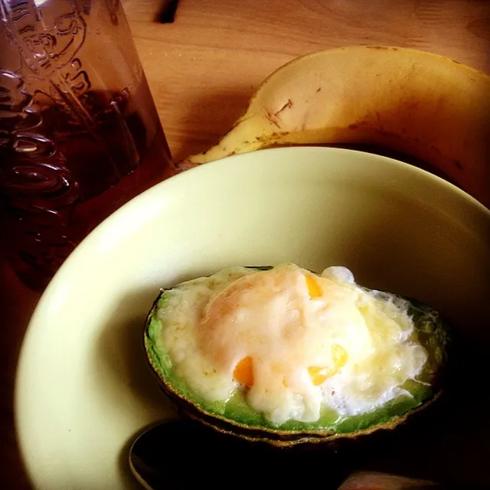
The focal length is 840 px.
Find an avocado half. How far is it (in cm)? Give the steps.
Position in the image: (328, 419)
Endpoints: (162, 390), (442, 385)
Size in pixels = sqrt((442 - 162)^2 + (390 - 385)^2) = 280 px
Actual size: about 9.4 cm
Distance from the camera = focal length * actual size / size in pixels = 840 * 9.4 / 280 = 28.2 cm
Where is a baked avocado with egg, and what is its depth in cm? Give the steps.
Position in the image: (294, 353)
Endpoints: (145, 341), (443, 364)
Size in pixels = sqrt((443 - 145)^2 + (364 - 341)^2) = 299 px
Actual size: about 10.3 cm
Distance from the camera = focal length * actual size / size in pixels = 840 * 10.3 / 299 = 28.9 cm
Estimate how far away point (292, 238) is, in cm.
34.4
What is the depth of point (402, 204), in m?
0.320
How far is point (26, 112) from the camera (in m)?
0.347
